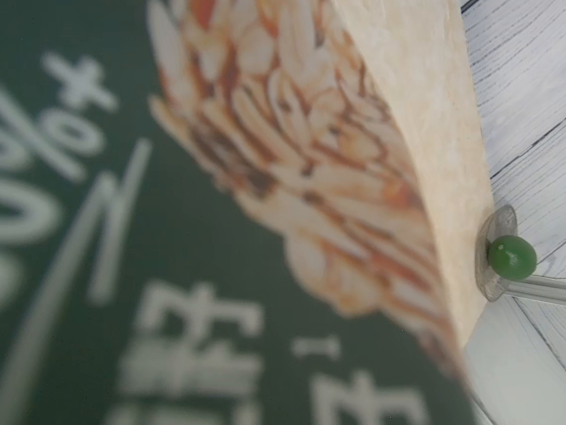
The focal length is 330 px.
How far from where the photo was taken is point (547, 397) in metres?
0.418

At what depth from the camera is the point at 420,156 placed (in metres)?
0.366

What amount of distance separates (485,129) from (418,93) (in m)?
0.182

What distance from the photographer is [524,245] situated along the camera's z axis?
0.452m

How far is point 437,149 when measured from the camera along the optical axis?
0.387 metres

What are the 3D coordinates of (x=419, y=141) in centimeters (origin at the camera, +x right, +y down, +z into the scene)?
(15.3, -7.3, 36.2)

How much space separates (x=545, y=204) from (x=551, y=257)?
0.345 feet

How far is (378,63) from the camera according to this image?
0.313m

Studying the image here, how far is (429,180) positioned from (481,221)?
0.176 meters

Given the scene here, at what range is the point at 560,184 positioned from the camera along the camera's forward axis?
17.10 inches

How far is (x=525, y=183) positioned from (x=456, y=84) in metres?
0.198

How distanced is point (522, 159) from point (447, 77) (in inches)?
7.20

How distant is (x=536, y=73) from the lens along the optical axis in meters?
0.387

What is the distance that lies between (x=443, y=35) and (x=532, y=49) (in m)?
0.114

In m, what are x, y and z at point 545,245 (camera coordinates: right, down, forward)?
(0.443, 0.050, 0.497)

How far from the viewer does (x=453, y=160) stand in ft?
1.351

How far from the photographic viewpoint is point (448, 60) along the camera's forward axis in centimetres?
38.7

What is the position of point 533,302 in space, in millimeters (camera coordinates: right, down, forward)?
(436, 145, 508)
